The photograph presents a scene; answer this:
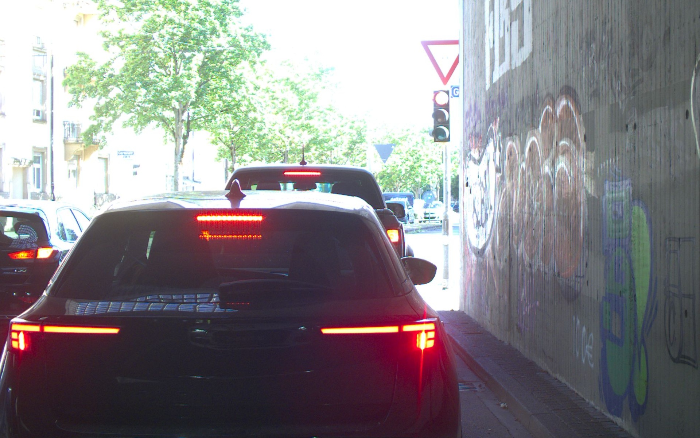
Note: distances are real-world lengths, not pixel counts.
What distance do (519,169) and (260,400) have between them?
8.00 meters

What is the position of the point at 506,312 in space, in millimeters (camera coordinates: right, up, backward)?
(1623, -999, -12775)

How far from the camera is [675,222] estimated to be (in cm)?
666

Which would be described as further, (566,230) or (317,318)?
(566,230)

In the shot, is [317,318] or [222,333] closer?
[222,333]

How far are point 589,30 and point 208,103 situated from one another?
5108 centimetres

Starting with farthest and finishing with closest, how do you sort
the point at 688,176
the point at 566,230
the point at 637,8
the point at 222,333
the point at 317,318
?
the point at 566,230 → the point at 637,8 → the point at 688,176 → the point at 317,318 → the point at 222,333

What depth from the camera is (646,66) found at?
725 centimetres

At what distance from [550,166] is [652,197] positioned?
3251mm

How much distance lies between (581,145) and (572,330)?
1444 mm

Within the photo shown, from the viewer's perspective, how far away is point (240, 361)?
429cm

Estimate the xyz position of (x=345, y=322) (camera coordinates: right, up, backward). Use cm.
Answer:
(-1, -38, -438)

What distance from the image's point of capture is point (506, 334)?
12598 millimetres

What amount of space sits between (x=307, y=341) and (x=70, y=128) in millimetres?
58583

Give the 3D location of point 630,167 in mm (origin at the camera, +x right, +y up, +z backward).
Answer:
(1724, 284, -7625)

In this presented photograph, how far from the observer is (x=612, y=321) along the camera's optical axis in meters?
8.13

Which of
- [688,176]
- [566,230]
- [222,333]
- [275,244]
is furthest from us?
[566,230]

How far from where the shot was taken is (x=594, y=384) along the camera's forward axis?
28.5ft

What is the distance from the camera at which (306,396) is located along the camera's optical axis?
14.1 ft

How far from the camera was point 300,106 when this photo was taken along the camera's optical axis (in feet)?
226

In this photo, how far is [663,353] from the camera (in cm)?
690

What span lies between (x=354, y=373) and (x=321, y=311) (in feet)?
0.99

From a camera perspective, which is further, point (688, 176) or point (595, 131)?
point (595, 131)
